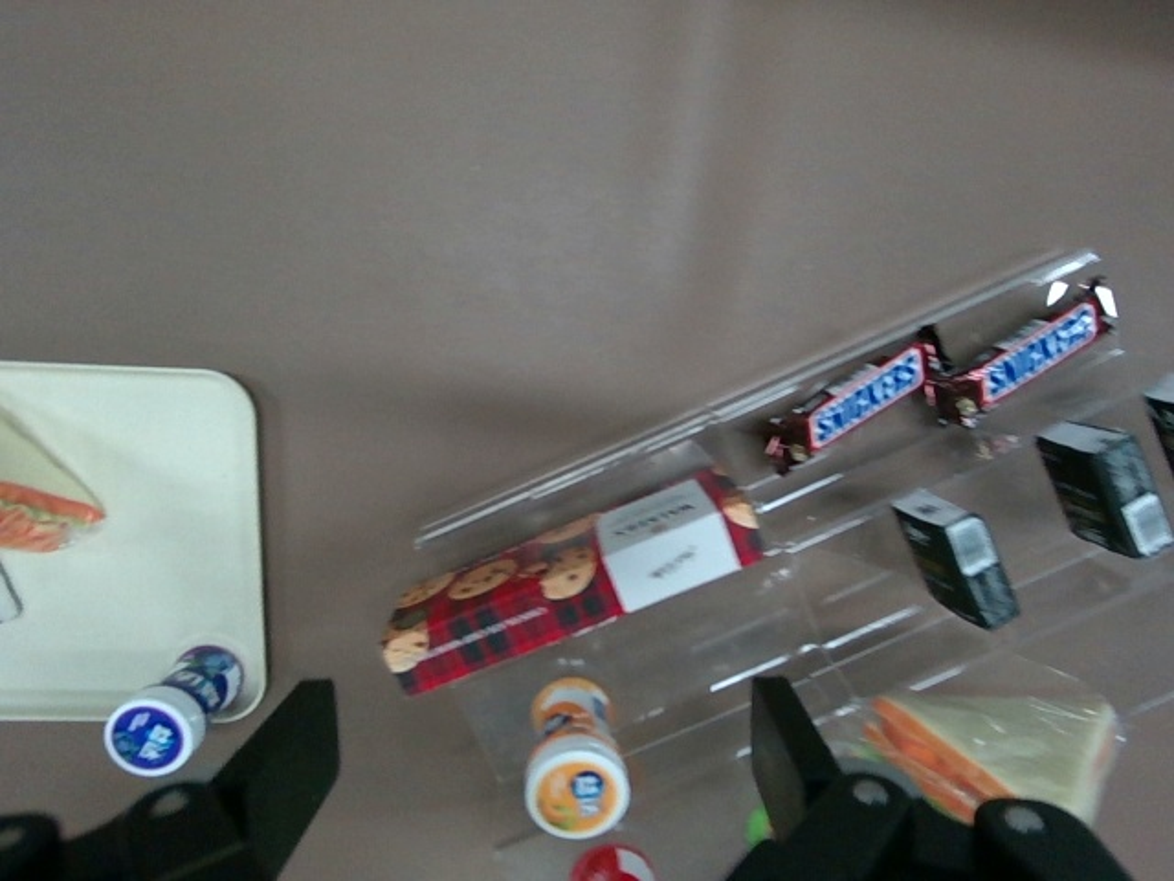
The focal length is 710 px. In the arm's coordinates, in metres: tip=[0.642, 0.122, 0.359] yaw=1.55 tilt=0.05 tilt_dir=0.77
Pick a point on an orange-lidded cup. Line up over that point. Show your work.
Orange-lidded cup: pixel (578, 780)
Going straight down, the gripper lands at: (566, 433)
Error right in the image: about 0.004 m
Error up in the image: about -0.162 m
Image right, in the arm's axes = (cos(yaw), sin(yaw)) = (cos(1.55), sin(1.55)) = (0.021, 1.000)
Image up, in the arm's axes = (-sin(yaw), cos(yaw)) = (-1.000, 0.021)
Move = error right * image right + error up * image up = 0.004 * (0.021, 1.000) + (-0.162) * (-1.000, 0.021) = (0.162, 0.001) m
Goal = tip + move = (0.642, 0.122) + (0.162, 0.001) = (0.804, 0.123) m
Distance to move = sqrt(0.162^2 + 0.001^2) = 0.162 m
Already lined up (within 0.02 m)? 0.162 >= 0.02, so no
